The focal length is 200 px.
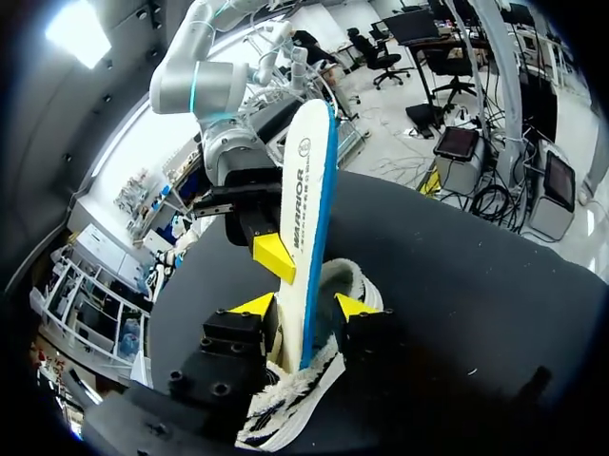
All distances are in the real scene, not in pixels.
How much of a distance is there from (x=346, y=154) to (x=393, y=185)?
156.8cm

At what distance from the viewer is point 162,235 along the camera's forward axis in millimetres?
3341

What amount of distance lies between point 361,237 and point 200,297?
0.340 metres

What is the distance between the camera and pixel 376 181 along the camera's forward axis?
0.272 m

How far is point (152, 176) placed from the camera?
3.322 metres

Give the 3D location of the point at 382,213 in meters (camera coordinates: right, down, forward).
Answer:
(0.093, -0.013, 0.235)

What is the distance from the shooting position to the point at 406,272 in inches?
6.90

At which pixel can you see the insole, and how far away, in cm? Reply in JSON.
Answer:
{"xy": [304, 190], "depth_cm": 11.5}

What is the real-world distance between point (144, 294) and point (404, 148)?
423.2cm

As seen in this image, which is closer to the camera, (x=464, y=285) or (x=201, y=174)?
(x=464, y=285)

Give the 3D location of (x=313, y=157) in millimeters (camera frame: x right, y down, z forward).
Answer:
(4, -36, 104)

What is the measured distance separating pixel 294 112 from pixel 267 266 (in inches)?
49.18

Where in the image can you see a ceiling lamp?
[71,28]

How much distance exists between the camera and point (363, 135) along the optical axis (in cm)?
178.5

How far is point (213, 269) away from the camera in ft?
1.273

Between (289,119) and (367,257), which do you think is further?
(289,119)

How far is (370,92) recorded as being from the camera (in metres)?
2.581

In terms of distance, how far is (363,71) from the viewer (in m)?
3.684

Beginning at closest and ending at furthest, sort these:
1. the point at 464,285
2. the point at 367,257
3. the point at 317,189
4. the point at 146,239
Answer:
1. the point at 317,189
2. the point at 464,285
3. the point at 367,257
4. the point at 146,239
